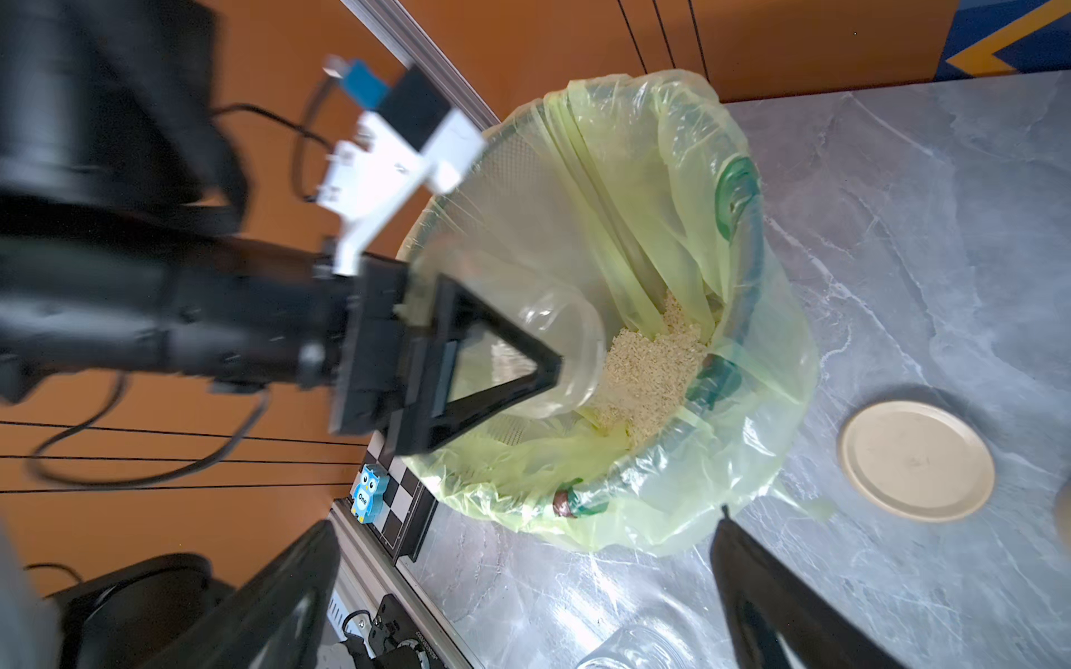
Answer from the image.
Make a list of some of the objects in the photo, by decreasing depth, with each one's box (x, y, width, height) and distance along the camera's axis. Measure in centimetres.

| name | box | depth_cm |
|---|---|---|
| brown grain pile | [588, 294, 118, 153] | 38.6 |
| beige round lid | [838, 401, 157, 121] | 28.0 |
| green plastic bag | [399, 71, 418, 483] | 25.5 |

